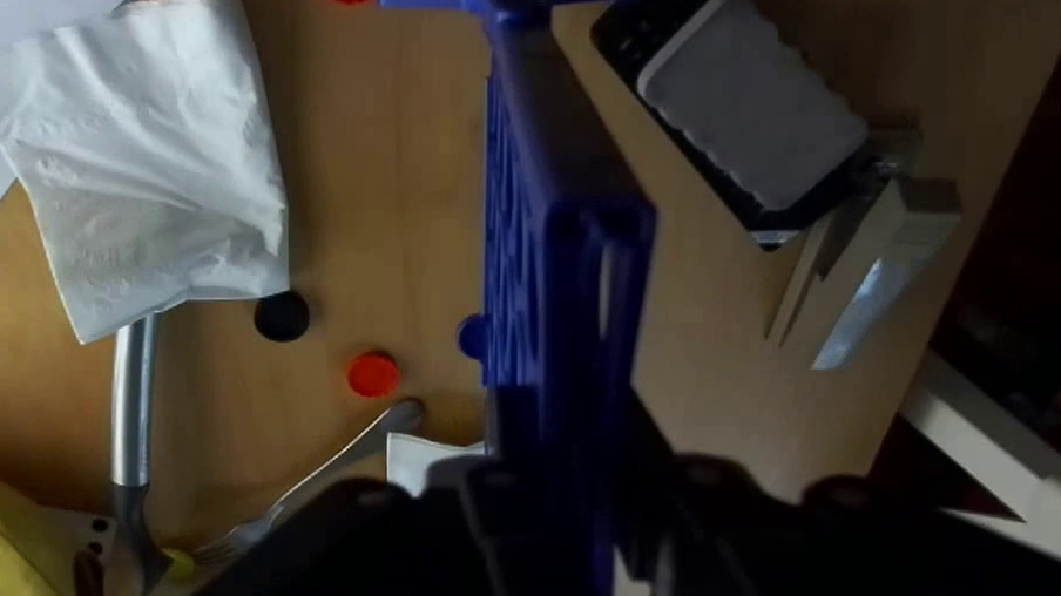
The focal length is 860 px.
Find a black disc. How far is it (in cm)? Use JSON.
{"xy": [283, 318], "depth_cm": 48.4}
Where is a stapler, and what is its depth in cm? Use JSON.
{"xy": [872, 262], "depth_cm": 43.2}
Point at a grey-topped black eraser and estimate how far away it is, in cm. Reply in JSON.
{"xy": [755, 103], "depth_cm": 38.4}
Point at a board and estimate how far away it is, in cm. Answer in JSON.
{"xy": [589, 175], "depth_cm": 13.6}
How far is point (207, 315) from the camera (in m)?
0.49
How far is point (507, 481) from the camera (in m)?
0.13
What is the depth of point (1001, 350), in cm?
80.3
